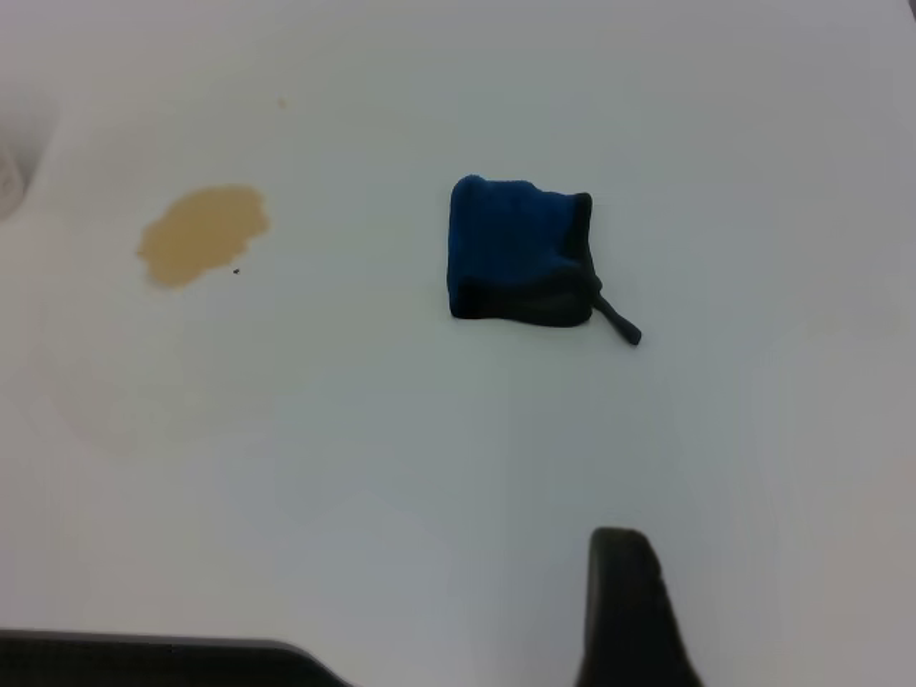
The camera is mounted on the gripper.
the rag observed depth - 22.9 inches
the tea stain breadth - 3.5 inches
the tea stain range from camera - 24.3 inches
